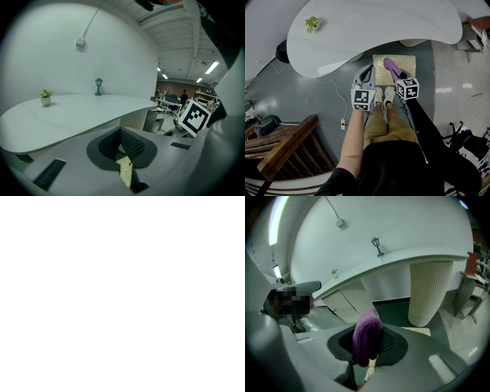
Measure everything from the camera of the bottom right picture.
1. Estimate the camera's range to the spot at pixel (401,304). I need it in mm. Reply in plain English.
The spot at pixel (401,304) lies at roughly 823 mm from the camera.
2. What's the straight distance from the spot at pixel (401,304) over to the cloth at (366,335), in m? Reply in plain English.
The distance of the spot at pixel (401,304) from the cloth at (366,335) is about 0.927 m.
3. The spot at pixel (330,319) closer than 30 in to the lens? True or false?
False
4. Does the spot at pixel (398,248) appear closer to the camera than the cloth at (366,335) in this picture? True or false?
False
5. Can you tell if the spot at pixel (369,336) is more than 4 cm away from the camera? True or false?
True
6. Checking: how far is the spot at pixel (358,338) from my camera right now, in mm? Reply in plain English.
Relative to the camera, the spot at pixel (358,338) sits at a depth of 69 mm.
